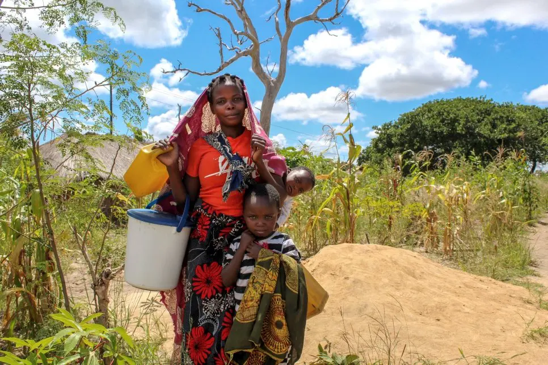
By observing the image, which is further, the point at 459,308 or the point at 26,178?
the point at 459,308

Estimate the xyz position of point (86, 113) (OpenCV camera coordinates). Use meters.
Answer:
(-1.00, -0.37, 2.18)

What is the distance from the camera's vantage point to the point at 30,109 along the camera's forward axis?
1981 mm

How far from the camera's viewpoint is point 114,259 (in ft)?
13.9

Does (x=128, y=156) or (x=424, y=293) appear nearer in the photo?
(x=424, y=293)

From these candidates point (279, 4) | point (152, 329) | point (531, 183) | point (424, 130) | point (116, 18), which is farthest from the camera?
point (424, 130)

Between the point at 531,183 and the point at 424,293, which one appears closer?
the point at 424,293

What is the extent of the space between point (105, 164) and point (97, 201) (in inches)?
231

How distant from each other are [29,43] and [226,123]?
101 centimetres

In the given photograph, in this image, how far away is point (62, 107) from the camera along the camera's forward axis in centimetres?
211

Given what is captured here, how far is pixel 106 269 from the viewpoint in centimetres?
207

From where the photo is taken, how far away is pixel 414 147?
59.3 ft

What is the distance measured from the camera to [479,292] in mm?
3689

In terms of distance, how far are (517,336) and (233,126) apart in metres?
2.45

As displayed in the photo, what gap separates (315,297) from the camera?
1.91 m

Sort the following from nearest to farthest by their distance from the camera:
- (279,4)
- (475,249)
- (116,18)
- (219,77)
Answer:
(219,77), (116,18), (475,249), (279,4)

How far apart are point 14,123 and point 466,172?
7127 millimetres

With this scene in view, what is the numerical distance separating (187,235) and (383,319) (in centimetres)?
175

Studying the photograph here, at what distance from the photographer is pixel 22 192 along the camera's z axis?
8.45ft

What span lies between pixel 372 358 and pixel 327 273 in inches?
53.3

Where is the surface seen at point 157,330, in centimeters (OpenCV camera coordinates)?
(-87, 110, 304)

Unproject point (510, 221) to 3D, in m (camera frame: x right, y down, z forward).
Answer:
(3.40, 0.56, 5.86)

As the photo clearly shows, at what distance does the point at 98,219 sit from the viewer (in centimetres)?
324
